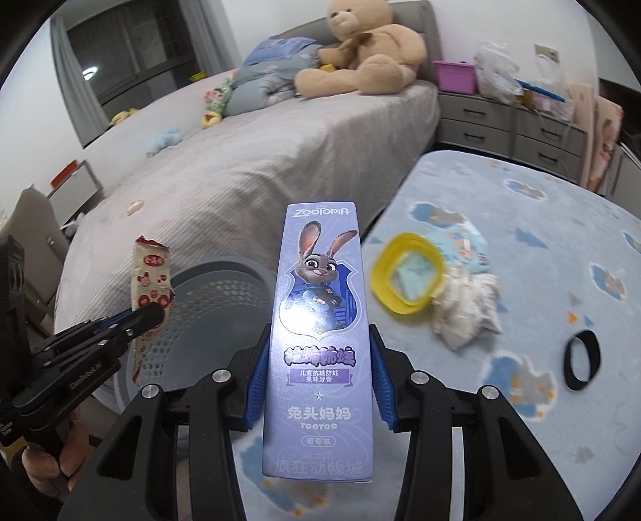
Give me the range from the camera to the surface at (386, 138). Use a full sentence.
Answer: The distance from the camera to the surface at (386, 138) comes out to 75.6 centimetres.
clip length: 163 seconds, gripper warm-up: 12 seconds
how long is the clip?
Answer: the clip is 163 seconds long.
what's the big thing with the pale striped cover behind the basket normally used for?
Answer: it's a bed, so it's normally used for sleeping on.
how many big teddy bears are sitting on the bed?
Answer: just one
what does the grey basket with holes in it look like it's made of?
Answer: it looks like it's made of plastic.
